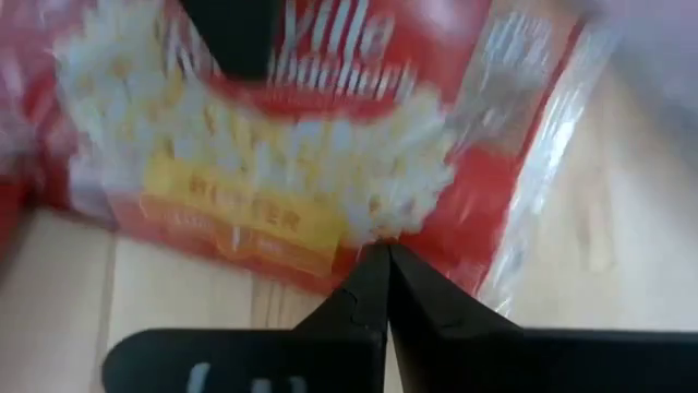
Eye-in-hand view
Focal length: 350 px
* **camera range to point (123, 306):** 4.3 in
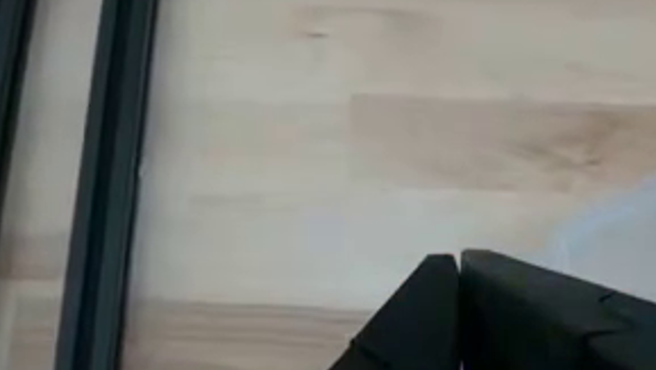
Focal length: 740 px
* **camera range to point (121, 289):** 11.5 in
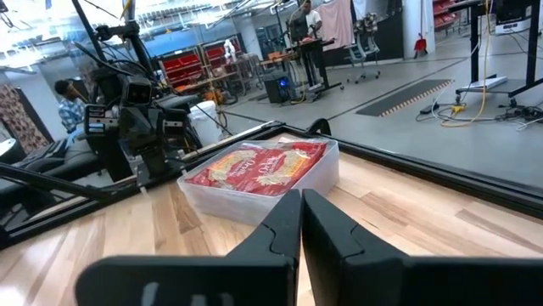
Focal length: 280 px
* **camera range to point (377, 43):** 206.8 in
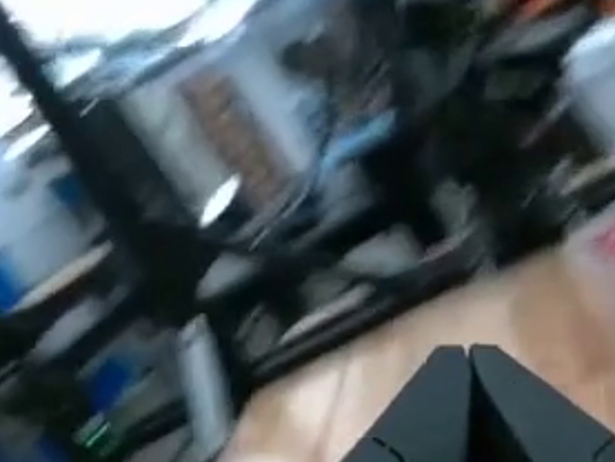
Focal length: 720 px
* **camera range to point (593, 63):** 24.1 in
